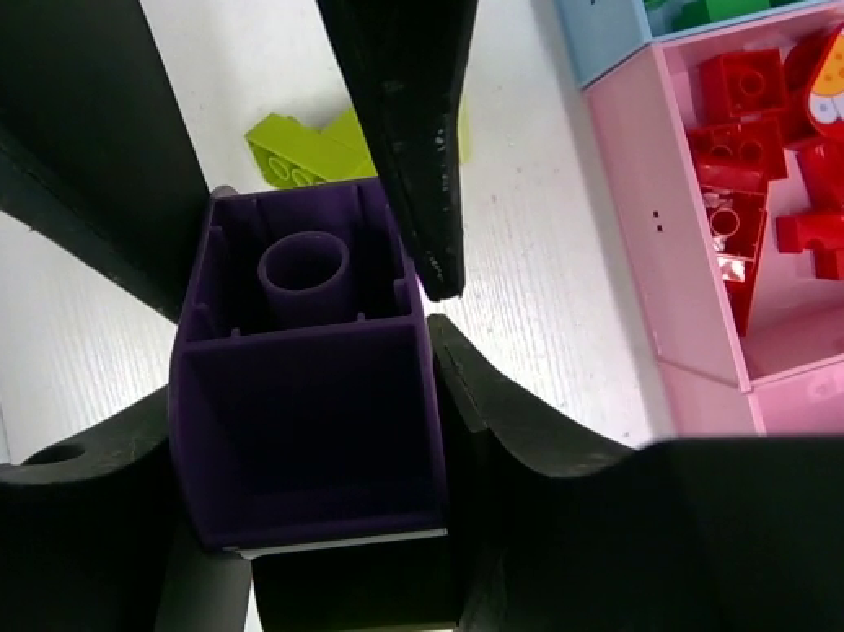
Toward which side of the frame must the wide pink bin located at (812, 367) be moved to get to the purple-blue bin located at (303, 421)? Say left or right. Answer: left
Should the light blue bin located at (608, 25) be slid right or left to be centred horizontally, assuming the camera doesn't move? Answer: left
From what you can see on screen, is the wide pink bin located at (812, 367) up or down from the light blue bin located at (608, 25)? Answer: down
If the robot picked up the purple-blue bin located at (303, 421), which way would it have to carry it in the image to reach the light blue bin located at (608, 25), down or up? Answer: up
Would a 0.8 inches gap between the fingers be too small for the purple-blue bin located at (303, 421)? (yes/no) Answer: yes
